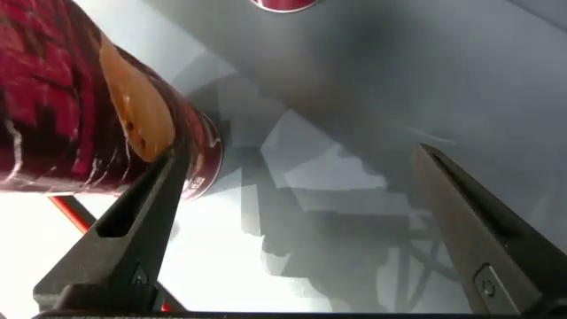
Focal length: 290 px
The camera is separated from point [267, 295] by 0.186 metres.
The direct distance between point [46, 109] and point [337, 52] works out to 0.199 metres.
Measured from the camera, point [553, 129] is 0.199 metres away.
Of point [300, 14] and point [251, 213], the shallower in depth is point [251, 213].
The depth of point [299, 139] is 0.211 metres.
